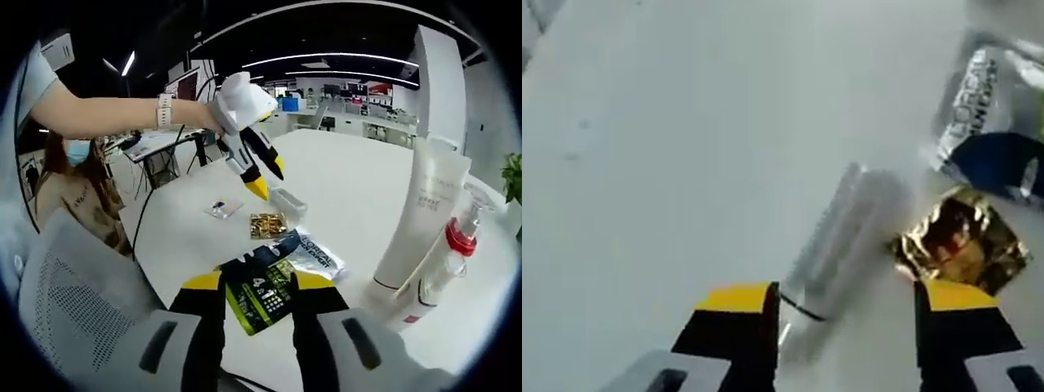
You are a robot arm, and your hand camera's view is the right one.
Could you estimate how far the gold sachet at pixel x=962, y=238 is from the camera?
14.9 cm

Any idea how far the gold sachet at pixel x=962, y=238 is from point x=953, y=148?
5.2 cm

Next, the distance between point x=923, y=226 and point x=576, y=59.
55.4 cm

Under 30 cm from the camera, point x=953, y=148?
Yes

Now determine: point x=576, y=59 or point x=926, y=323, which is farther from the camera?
Point x=576, y=59

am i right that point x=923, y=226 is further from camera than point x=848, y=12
No

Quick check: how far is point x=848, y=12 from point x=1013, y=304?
23.7 cm

